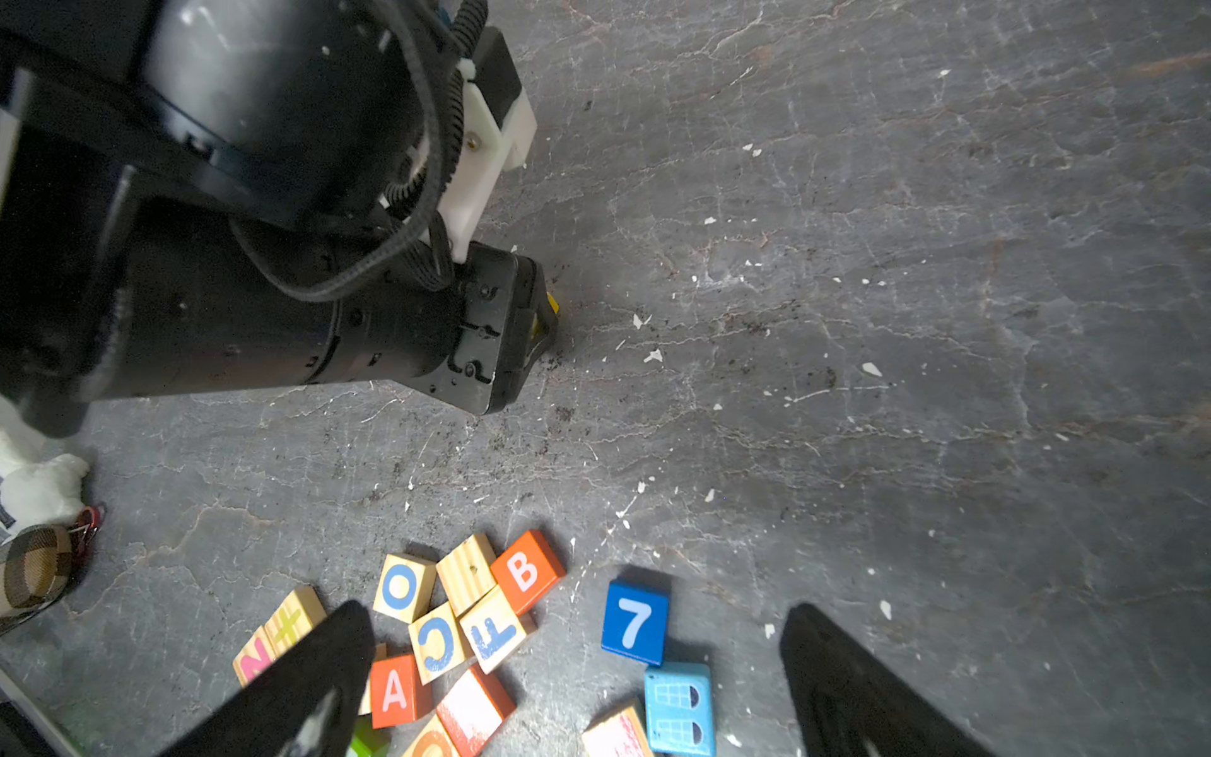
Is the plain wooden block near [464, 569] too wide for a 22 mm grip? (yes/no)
yes
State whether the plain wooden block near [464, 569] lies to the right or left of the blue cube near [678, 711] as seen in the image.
left
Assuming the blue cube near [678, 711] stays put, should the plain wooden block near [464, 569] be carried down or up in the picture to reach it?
down
